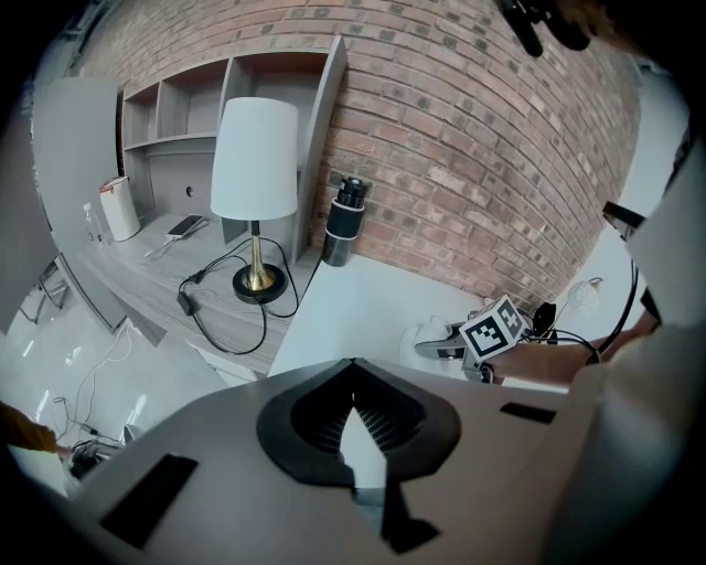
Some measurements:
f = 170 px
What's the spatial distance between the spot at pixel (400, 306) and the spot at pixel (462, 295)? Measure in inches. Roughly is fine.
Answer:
14 inches
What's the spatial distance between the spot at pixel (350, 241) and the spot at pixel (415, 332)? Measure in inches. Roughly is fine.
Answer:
12 inches
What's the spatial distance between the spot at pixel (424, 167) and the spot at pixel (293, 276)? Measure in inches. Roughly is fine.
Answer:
19 inches
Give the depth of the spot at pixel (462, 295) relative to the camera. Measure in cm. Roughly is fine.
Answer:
62 centimeters
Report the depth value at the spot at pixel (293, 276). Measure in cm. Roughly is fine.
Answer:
46 centimeters
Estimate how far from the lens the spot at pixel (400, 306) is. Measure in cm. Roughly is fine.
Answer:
46 centimeters
